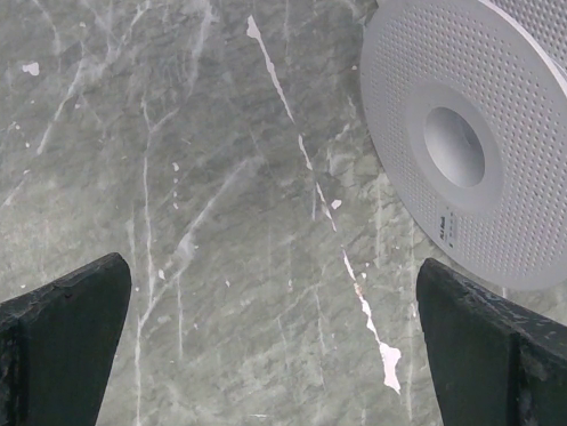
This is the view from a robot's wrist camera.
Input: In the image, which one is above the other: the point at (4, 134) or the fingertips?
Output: In the image, the point at (4, 134) is above the fingertips.
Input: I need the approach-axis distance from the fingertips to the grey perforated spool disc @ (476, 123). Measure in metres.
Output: Approximately 0.130 m.
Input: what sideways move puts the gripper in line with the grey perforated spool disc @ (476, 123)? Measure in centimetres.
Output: About 10.8 cm to the right, I think.
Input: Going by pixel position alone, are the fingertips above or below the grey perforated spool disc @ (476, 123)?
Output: The fingertips appear below the grey perforated spool disc @ (476, 123) in the image.
